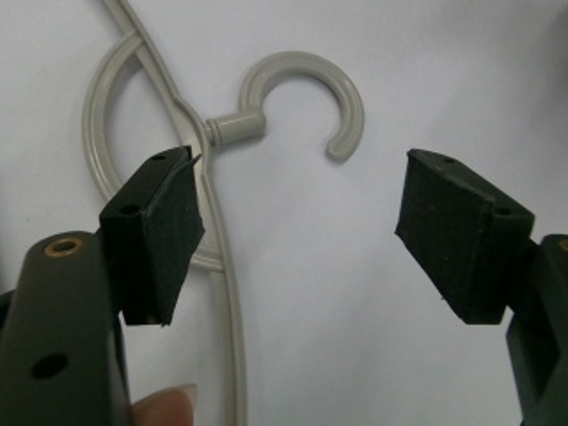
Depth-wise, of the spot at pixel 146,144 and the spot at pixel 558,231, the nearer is the spot at pixel 146,144.
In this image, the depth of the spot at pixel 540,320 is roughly 0.07 m.
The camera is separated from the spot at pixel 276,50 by 0.20 m.
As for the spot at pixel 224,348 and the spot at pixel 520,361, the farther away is the spot at pixel 224,348.
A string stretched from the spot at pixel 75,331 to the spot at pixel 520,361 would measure 0.08 m.
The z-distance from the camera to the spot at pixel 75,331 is 0.05 m.
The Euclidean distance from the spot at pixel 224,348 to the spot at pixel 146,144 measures 0.10 m.
